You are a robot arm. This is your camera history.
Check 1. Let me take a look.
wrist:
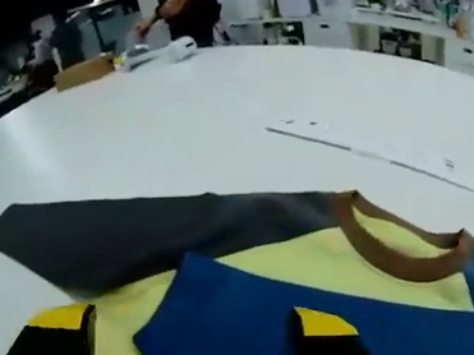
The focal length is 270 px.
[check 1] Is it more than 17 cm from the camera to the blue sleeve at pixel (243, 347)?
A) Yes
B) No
B
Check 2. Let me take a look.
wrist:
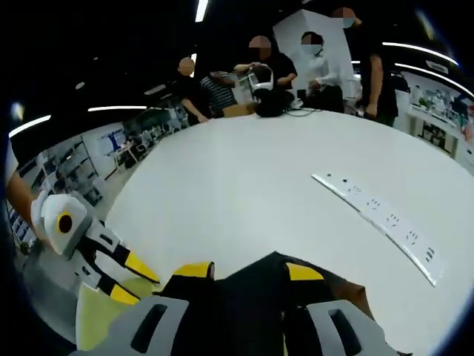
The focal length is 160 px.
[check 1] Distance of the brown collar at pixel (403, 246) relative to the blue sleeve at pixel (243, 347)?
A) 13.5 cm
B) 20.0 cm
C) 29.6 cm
A
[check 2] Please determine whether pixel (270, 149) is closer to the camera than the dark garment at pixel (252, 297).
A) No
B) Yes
A
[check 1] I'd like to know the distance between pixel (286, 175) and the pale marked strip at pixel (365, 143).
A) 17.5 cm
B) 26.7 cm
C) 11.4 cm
C
